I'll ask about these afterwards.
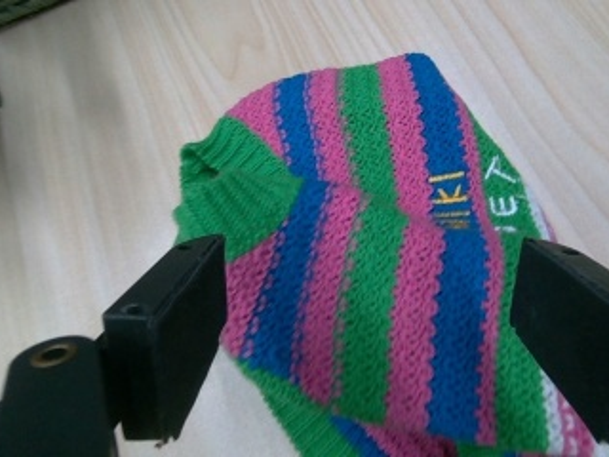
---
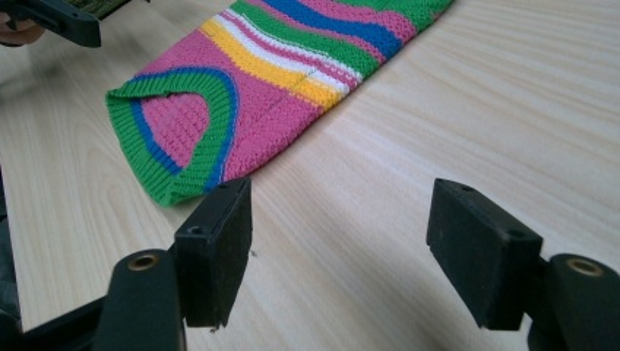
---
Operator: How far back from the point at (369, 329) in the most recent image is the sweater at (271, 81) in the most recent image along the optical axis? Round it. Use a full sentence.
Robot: The distance from the camera to the sweater at (271, 81) in the most recent image minus the distance to the point at (369, 329) in the most recent image comes out to 3in.
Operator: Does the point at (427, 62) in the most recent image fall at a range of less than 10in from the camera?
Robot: Yes
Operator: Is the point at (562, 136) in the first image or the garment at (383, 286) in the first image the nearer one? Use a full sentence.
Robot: Of the point at (562, 136) in the first image and the garment at (383, 286) in the first image, the camera is closer to the garment at (383, 286) in the first image.
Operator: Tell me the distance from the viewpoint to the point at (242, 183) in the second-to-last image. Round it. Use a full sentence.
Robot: The z-distance from the camera to the point at (242, 183) in the second-to-last image is 7in.
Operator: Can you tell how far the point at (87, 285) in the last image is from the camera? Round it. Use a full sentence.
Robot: The point at (87, 285) in the last image has a depth from the camera of 7in.
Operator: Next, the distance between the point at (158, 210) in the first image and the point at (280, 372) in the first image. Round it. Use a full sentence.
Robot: The point at (280, 372) in the first image lies at a distance from the point at (158, 210) in the first image of about 4in.
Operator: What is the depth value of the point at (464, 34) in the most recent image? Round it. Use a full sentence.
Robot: The depth of the point at (464, 34) in the most recent image is 7in.
